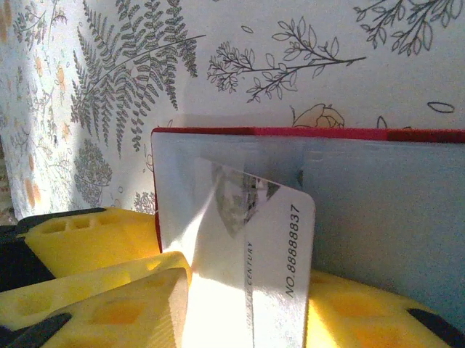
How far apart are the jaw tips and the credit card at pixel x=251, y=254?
approx 15 mm
